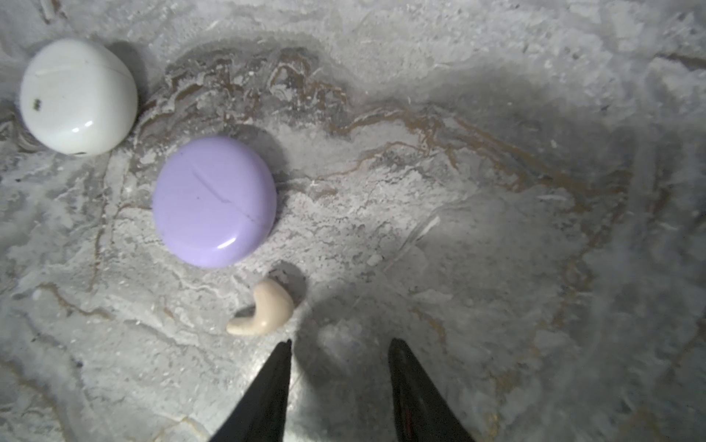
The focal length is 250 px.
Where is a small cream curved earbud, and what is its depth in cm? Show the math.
Position in the image: (263, 308)
Endpoints: (247, 336), (284, 286)
Apparent size = sqrt((284 - 247)**2 + (336 - 286)**2) = 62 px
Actual size ~ 2.5 cm
Depth = focal length * actual size / apparent size = 250 * 2.5 / 62 = 10.1 cm
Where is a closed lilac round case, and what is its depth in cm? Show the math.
Position in the image: (214, 203)
Endpoints: (163, 242), (263, 161)
Apparent size = sqrt((263 - 163)**2 + (242 - 161)**2) = 129 px
Actual size ~ 4.8 cm
Depth = focal length * actual size / apparent size = 250 * 4.8 / 129 = 9.3 cm
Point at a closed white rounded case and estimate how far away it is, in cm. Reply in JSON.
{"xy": [78, 95], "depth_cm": 10.5}
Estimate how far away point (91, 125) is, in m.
0.107
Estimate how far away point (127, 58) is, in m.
0.127
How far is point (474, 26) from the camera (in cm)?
10.5
